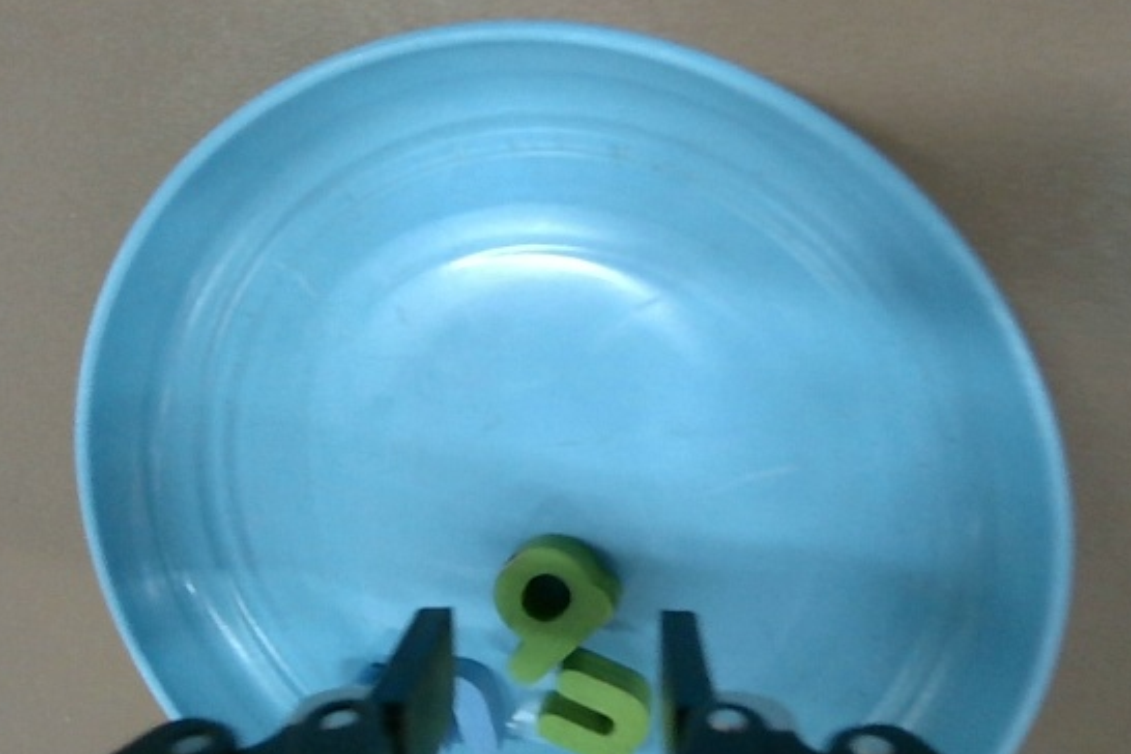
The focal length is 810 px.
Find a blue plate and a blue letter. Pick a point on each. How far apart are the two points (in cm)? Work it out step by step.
Blue plate: pixel (556, 288), depth ~ 16.2 cm
Blue letter: pixel (477, 707), depth ~ 18.8 cm
Difference across the image ~ 9.7 cm
Depth difference = 18.8 - 16.2 = 2.6 cm
Straight-line distance = sqrt(difference across the image**2 + depth difference**2) = sqrt(9.7**2 + 2.6**2) = 10.0 cm
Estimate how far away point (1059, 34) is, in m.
0.14
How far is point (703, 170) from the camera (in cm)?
14.5
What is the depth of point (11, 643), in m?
0.22
